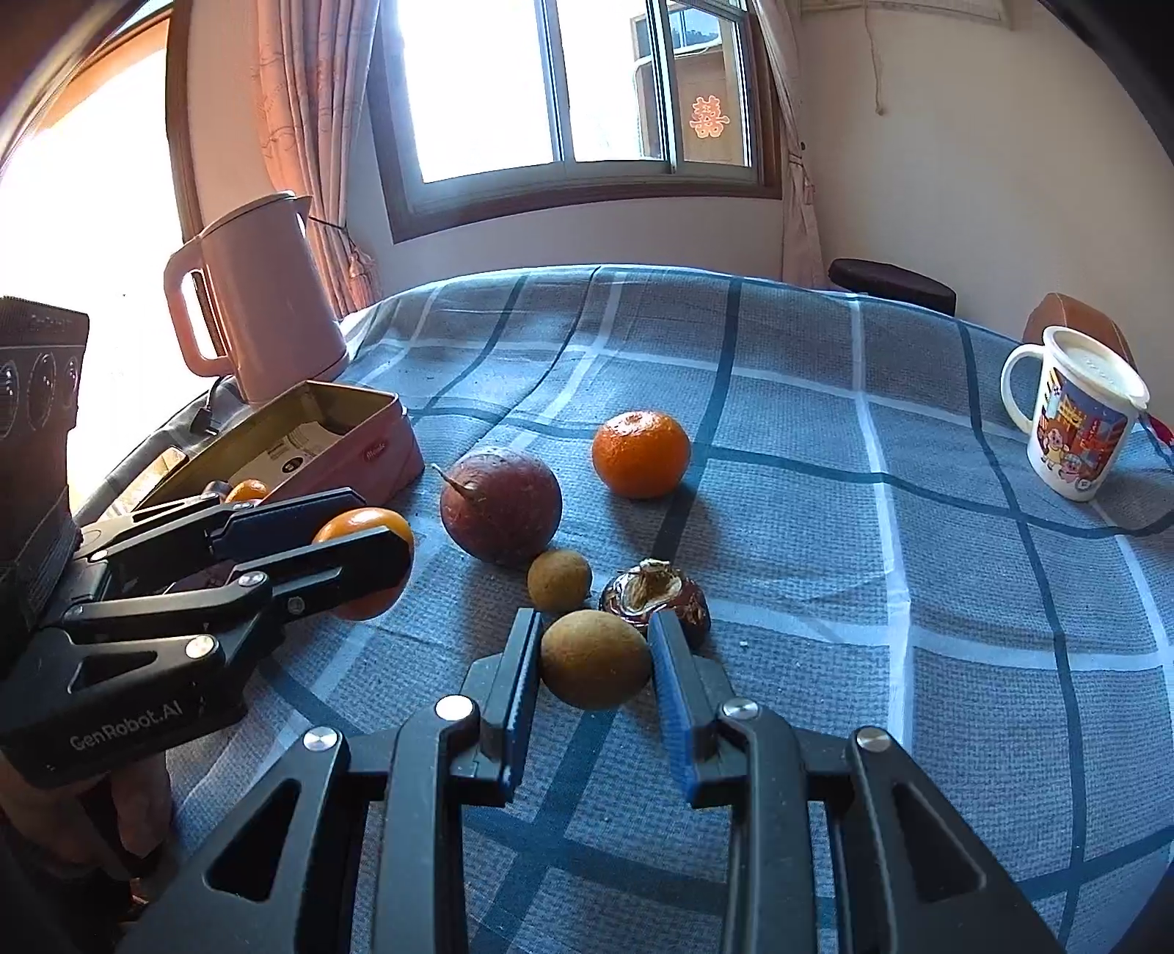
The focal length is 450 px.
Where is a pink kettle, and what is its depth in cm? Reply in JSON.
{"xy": [257, 294], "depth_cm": 33.1}
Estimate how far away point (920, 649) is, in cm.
13.4
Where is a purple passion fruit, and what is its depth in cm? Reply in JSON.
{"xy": [501, 507], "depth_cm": 16.9}
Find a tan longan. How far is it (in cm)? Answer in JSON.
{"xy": [594, 661], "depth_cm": 10.2}
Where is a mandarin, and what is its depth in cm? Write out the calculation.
Position in the image: (640, 453)
Opposite edges: (591, 455), (690, 455)
Span in the image = 690 − 591 = 99 px
True span ≈ 4.7 cm
Distance = focal length × true span ÷ span in the image = 450 × 4.7 ÷ 99 = 21.4 cm
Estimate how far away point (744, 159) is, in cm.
159.8
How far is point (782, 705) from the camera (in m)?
0.132
